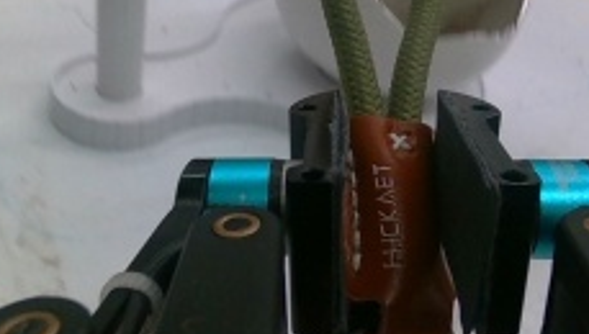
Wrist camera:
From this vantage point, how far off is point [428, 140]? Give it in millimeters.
About 104 millimeters from the camera.
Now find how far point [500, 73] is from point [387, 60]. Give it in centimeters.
Straight line: 17.7 centimeters.
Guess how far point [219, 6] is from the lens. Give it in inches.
About 14.1 inches.
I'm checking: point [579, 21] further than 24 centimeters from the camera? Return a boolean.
true
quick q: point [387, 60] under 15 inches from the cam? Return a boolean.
true
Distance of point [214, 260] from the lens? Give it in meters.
Around 0.068 meters.
